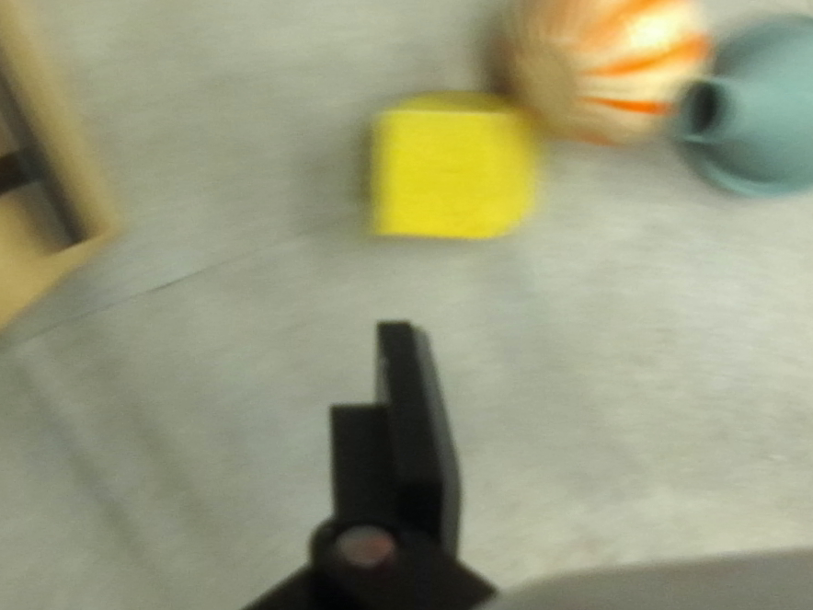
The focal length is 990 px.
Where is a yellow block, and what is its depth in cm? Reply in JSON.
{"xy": [452, 138], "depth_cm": 30.4}
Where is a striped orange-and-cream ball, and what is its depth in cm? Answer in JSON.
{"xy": [612, 48], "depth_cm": 26.3}
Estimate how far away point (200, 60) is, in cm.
34.4
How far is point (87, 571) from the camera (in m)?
0.464
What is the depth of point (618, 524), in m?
0.382
